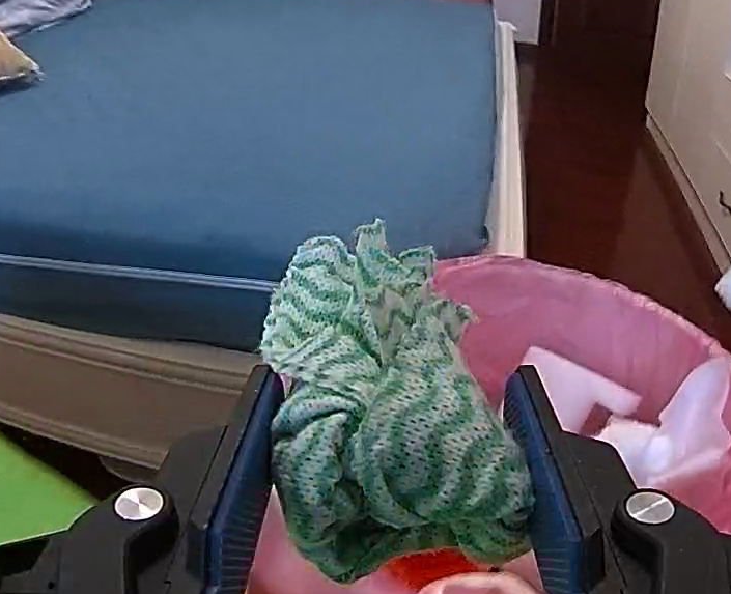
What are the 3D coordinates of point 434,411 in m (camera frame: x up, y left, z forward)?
(-0.019, -0.011, 0.103)

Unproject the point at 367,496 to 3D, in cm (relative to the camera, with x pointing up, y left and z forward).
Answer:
(-3.3, 0.0, 10.3)

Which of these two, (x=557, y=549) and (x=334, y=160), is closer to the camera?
(x=557, y=549)

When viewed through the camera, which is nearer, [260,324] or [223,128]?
[260,324]

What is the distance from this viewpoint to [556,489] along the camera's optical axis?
0.277ft

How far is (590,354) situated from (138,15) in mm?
1797

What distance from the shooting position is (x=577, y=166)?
7.658 ft

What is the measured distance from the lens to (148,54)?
1.31 metres

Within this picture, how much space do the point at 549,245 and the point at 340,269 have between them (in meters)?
1.83

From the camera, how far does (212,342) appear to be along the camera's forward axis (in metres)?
0.76

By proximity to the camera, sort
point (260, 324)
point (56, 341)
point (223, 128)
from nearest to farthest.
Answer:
1. point (260, 324)
2. point (56, 341)
3. point (223, 128)

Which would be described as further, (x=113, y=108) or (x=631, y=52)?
(x=631, y=52)

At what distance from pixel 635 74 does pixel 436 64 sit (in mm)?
2641

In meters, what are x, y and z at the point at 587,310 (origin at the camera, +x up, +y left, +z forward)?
(-0.009, -0.126, 0.350)

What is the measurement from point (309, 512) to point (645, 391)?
0.953ft

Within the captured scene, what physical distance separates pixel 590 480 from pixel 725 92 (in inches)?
76.59

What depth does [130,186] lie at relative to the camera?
77.0 centimetres

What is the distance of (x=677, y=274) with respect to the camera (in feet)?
5.71

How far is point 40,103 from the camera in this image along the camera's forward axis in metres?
1.04

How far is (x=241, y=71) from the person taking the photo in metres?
1.18

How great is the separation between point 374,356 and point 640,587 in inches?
2.58

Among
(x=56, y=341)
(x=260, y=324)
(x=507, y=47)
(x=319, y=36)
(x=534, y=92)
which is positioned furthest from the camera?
(x=534, y=92)

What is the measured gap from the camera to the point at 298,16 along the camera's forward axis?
161.8cm
